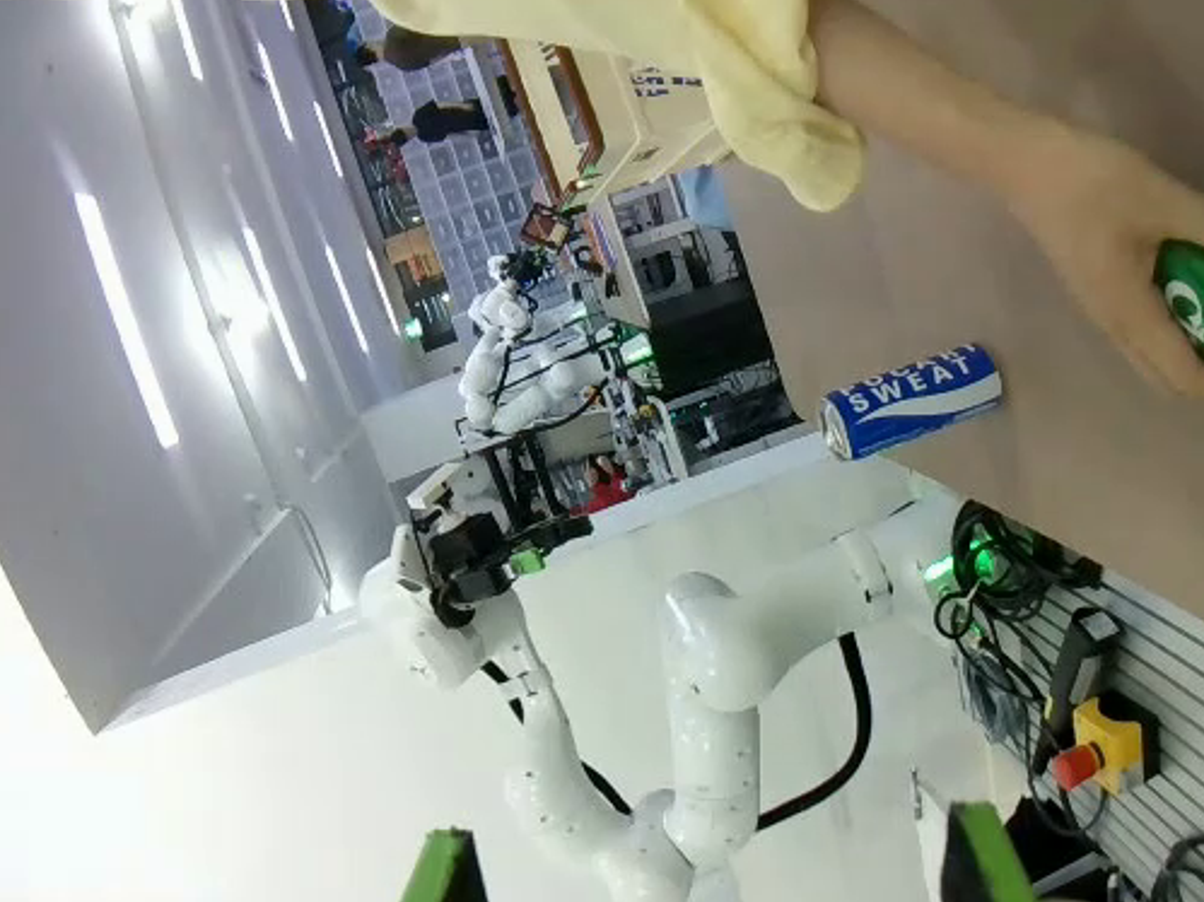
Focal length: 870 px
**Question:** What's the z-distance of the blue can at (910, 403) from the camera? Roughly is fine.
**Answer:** approximately 60 centimetres

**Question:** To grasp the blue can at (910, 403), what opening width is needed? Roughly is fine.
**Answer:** approximately 5 centimetres

